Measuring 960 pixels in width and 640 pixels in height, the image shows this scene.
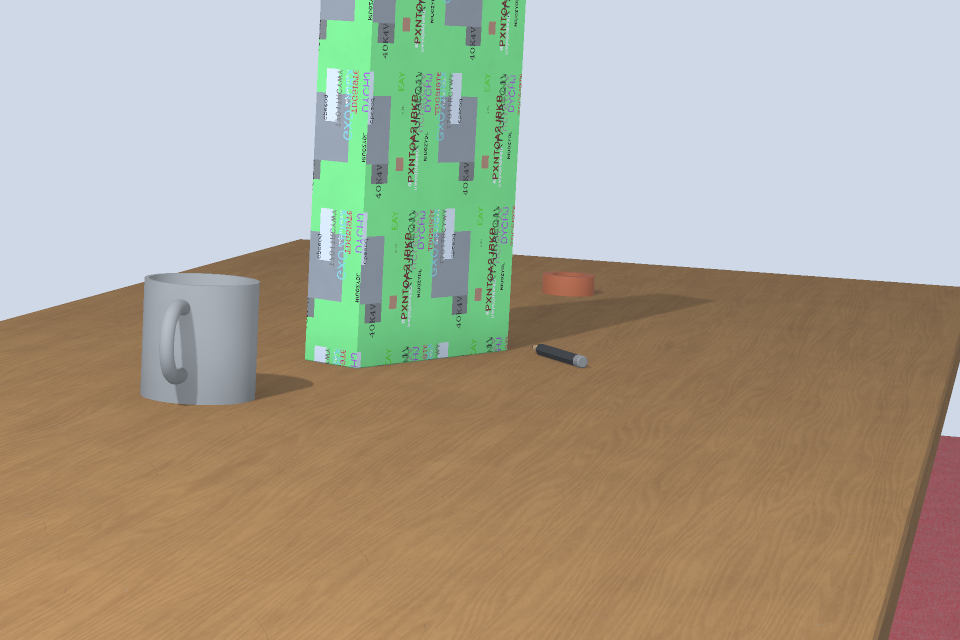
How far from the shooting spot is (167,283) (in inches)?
68.01

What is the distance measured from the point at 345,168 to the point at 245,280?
183mm

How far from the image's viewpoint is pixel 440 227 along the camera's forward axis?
2.001m

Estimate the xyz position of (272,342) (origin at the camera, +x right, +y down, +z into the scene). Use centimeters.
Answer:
(-16.6, 1.8, 206.4)

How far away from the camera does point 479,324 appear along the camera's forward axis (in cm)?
205.4

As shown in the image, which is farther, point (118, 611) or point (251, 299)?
point (251, 299)

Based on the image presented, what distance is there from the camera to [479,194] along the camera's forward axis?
6.676 feet

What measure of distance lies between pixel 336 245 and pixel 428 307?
0.327 feet

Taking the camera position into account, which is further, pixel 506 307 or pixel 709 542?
pixel 506 307

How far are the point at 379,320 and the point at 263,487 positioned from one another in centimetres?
51.2

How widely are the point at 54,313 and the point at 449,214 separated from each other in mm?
382

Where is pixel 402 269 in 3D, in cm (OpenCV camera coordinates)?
(-5.9, -3.9, 197.0)

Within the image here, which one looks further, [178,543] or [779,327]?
[779,327]

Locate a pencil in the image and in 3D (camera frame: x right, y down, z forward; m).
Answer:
(561, 355), at (0.064, 0.028, 2.029)

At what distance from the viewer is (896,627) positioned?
14.513ft

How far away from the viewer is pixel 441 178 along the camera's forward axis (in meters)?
1.995

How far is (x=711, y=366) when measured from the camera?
2057mm

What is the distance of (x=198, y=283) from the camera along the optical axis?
1.797 m
